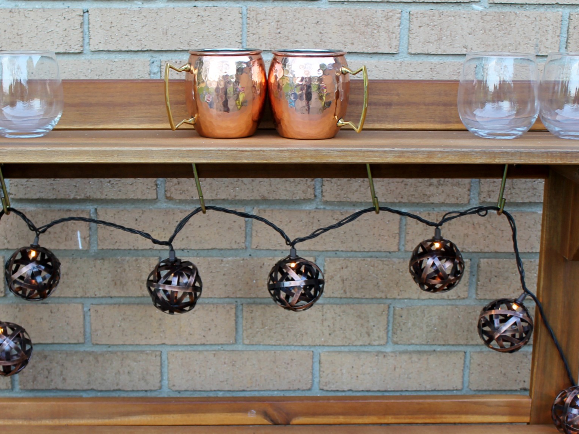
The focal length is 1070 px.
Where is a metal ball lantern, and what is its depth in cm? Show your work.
Pixel: (295, 283)
Edge pixels: (283, 258), (308, 307)
Span in the image = √((308 − 283)² + (307 − 258)²) = 55 px
Real span ≈ 6.4 cm
Depth = focal length × real span / span in the image = 1070 × 6.4 / 55 = 124.5 cm
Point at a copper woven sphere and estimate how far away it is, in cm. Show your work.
Pixel: (436, 265)
Edge pixels: (436, 230), (439, 292)
Span in the image = √((439 − 436)² + (292 − 230)²) = 62 px
Real span ≈ 7.4 cm
Depth = focal length × real span / span in the image = 1070 × 7.4 / 62 = 127.7 cm
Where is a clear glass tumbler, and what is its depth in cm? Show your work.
Pixel: (21, 93)
Edge pixels: (13, 51), (30, 137)
Span in the image = √((30 − 13)² + (137 − 51)²) = 88 px
Real span ≈ 9.6 cm
Depth = focal length × real span / span in the image = 1070 × 9.6 / 88 = 116.7 cm
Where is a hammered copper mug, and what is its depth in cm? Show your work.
Pixel: (222, 91)
Edge pixels: (174, 129), (262, 51)
Span in the image = √((262 − 174)² + (129 − 51)²) = 118 px
Real span ≈ 12.9 cm
Depth = focal length × real span / span in the image = 1070 × 12.9 / 118 = 117.0 cm
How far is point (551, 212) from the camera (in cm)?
130.5
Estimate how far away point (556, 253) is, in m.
1.307
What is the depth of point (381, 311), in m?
1.428
